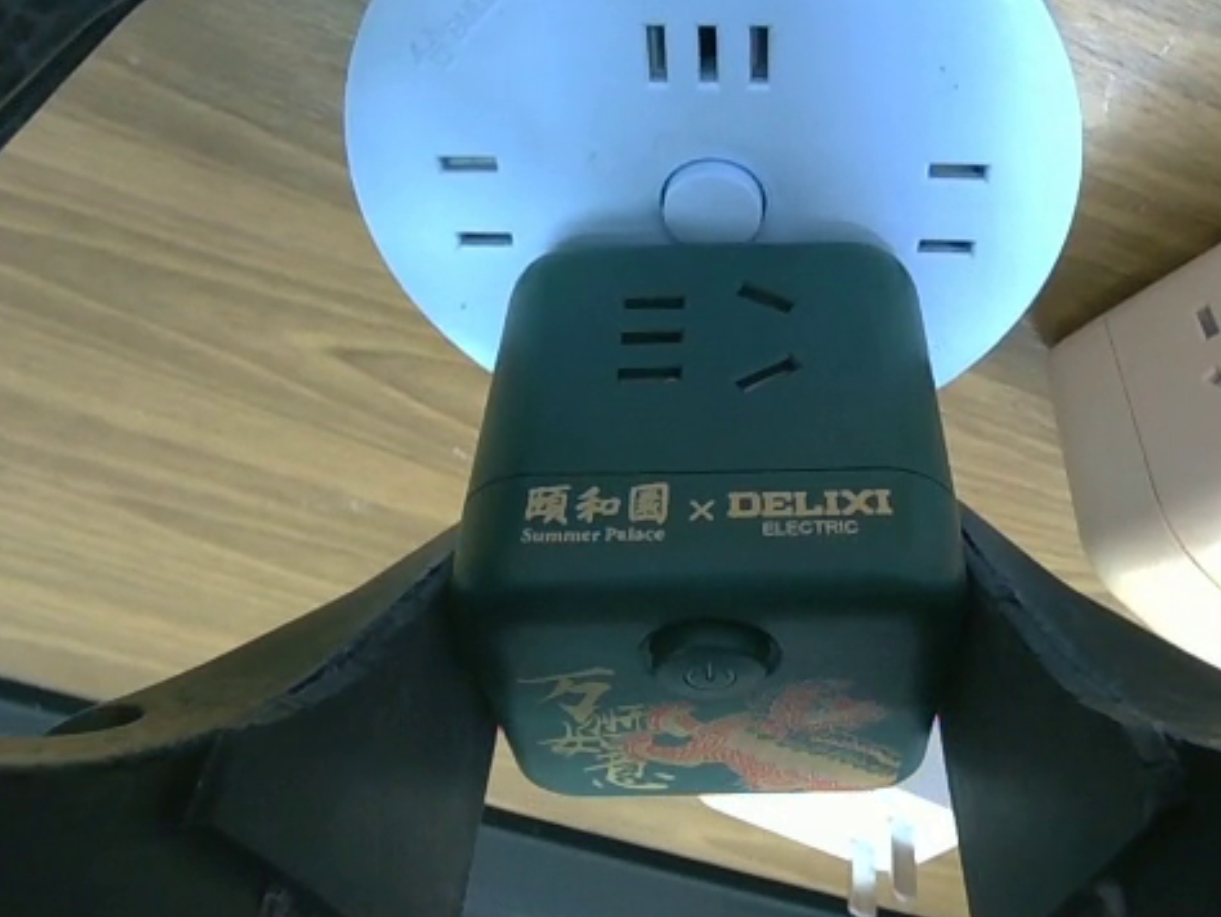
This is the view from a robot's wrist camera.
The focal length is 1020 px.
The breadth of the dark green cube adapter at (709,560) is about 55mm.
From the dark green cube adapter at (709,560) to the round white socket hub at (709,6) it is 65mm.
